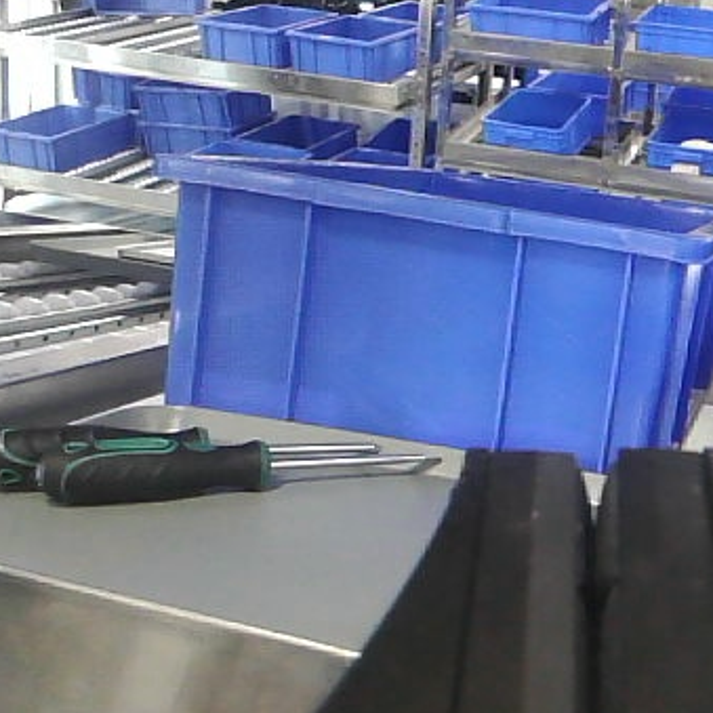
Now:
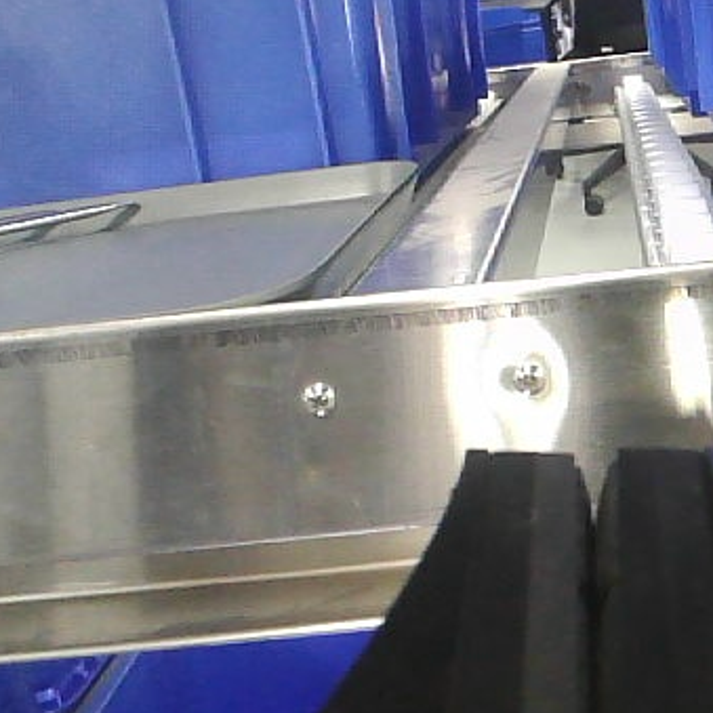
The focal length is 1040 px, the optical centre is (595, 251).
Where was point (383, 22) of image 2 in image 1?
[677, 360]
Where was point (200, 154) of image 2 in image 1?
[501, 424]
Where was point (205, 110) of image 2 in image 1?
[514, 395]
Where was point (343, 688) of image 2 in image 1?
on the gripper
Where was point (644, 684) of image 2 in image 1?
on the gripper
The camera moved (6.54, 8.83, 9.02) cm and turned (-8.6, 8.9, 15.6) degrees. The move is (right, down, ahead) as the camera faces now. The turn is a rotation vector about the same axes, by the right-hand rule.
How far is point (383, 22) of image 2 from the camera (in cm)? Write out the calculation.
Match in image 1: (677, 360)
Lens distortion: small
With the camera's turn undone = (677, 360) rotated by (8.6, -8.9, -15.6) degrees = (522, 201)
Disparity in y = 201 - 22 = 179 px
Pixels from centre = 201 - 251 = -50 px
Depth = (focal length * move down - pixels from centre * move ahead) / disparity = (1040 * 8.83 - (-50) * 9.02) / 179 = (9183.2 - (-451)) / 179 = 9634.2 / 179 = 53.8 cm
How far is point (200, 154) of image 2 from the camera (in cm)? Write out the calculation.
Match in image 1: (501, 424)
Lens distortion: small
With the camera's turn undone = (501, 424) rotated by (8.6, -8.9, -15.6) degrees = (369, 311)
Disparity in x = 369 - 200 = 169 px
Pixels from centre = 369 - 595 = -226 px
Depth = (focal length * move right - pixels from centre * move ahead) / disparity = (1040 * 6.54 - (-226) * 9.02) / 169 = (6801.6 - (-2038.52)) / 169 = 8840.12 / 169 = 52.3 cm
